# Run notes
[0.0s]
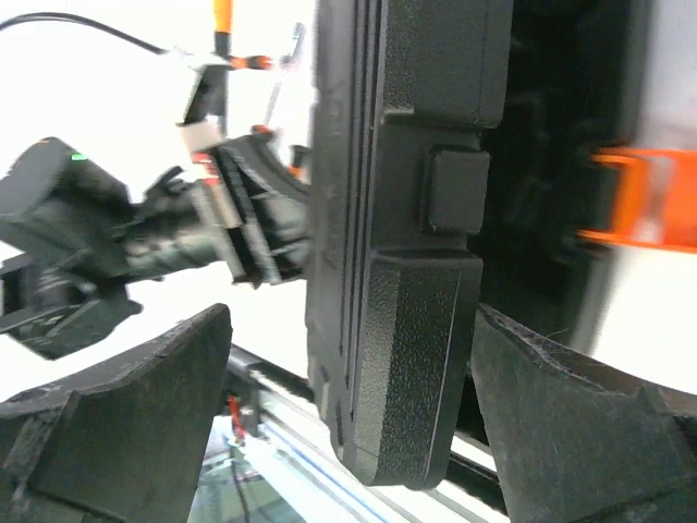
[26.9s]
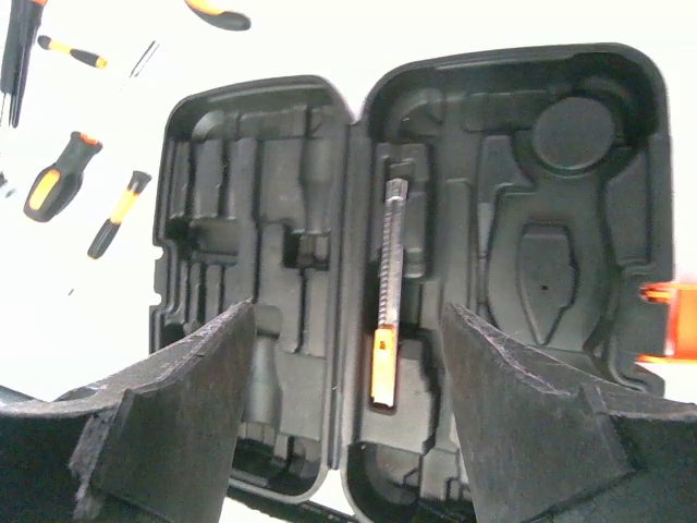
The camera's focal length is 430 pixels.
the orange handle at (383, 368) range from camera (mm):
234
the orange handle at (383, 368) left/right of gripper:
right
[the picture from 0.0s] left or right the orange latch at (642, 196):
right
